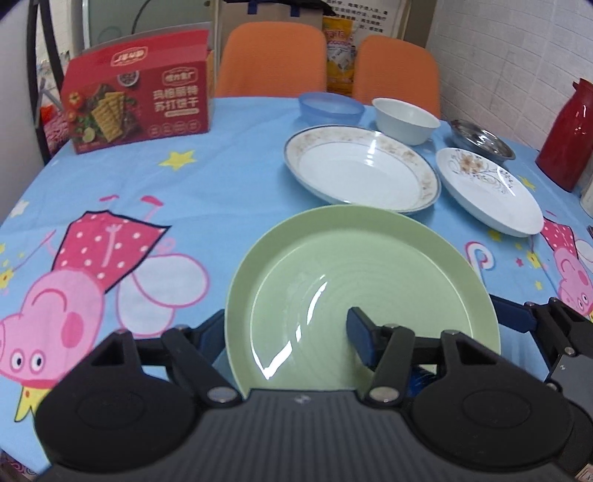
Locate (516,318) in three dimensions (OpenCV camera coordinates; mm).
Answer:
(151, 51, 150)

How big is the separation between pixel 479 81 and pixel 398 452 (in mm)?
1205

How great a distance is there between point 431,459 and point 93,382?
3.31 inches

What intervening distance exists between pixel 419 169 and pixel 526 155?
52.0cm

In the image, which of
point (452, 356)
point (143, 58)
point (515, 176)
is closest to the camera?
point (452, 356)

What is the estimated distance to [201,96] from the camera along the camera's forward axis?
0.306 m

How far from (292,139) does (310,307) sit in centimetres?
20.7

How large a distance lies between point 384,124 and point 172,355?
15.85 inches

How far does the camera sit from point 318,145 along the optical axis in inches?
12.70

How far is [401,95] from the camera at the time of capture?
0.861 m

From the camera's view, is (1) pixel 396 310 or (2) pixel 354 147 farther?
(2) pixel 354 147

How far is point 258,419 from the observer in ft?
0.170

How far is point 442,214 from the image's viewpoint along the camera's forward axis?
282 mm

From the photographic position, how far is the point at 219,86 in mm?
761

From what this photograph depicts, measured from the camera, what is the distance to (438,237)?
18.1 cm

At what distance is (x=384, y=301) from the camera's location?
168 millimetres

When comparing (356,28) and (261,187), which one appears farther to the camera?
(356,28)

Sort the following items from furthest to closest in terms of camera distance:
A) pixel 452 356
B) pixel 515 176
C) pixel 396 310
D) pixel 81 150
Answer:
pixel 515 176 > pixel 81 150 > pixel 396 310 > pixel 452 356

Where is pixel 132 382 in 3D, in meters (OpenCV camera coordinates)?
(-0.046, 0.036, 0.056)

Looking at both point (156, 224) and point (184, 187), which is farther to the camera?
point (184, 187)

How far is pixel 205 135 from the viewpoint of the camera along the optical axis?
34.3cm

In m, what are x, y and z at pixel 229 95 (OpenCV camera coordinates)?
(-0.249, -0.496, 0.781)

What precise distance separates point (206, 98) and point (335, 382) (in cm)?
35.4
